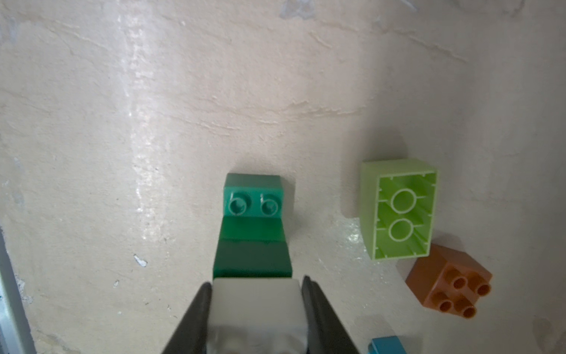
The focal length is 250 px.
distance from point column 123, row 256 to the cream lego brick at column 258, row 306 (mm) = 119
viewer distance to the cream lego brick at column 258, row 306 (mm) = 81
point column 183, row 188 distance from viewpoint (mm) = 145
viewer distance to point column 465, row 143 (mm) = 159
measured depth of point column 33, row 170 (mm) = 130
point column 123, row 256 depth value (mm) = 155
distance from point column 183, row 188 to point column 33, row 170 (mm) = 85
